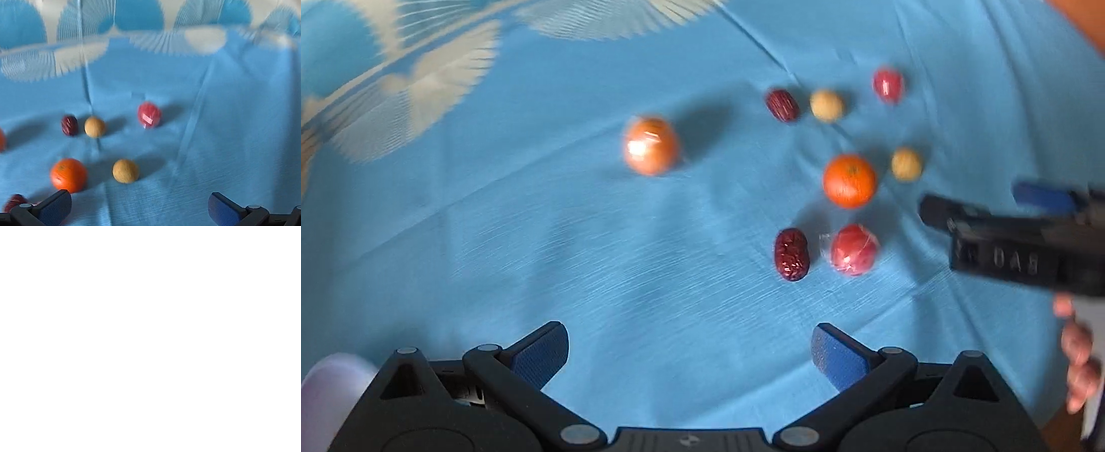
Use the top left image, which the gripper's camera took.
Prompt: How wide does the hand have to open to take the tan ball seen at 125,170 in inches? Reply in plain English.
Response: The tan ball seen at 125,170 is approximately 1.1 inches in width.

